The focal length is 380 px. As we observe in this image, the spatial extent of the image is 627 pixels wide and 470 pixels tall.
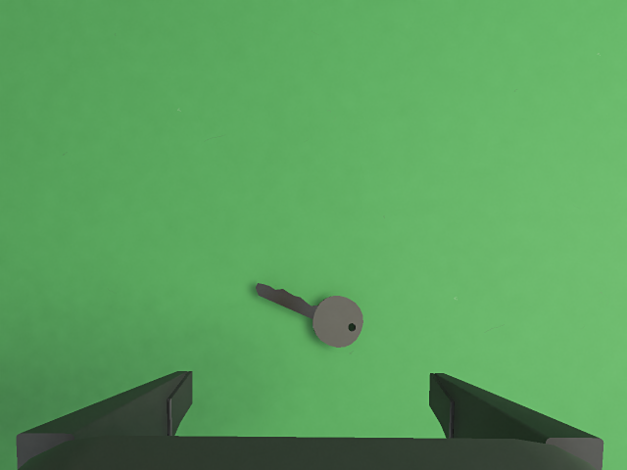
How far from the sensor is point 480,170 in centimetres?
21.8

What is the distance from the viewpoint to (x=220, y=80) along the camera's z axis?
0.215 metres

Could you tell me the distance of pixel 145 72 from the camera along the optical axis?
0.695ft

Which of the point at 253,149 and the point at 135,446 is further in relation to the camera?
the point at 253,149

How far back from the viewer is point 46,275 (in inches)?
7.45

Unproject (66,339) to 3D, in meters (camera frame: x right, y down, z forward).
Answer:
(-0.120, 0.051, 0.185)

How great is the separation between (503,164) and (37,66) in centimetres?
26.6

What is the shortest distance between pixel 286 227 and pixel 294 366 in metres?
0.071

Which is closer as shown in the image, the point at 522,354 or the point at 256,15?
the point at 522,354

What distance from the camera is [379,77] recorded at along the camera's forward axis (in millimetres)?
223

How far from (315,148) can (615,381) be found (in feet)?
0.670

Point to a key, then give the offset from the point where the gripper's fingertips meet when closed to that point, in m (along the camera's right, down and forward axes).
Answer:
[322, 314], offset (0.006, -0.013, 0.061)

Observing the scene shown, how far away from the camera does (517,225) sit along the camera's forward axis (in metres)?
0.214

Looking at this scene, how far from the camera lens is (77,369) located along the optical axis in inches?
7.21

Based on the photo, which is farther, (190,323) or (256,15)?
(256,15)

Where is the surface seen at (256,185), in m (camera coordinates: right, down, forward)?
(-0.031, -0.027, 0.206)

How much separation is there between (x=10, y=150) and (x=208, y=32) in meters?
0.123

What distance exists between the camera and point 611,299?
0.692 ft
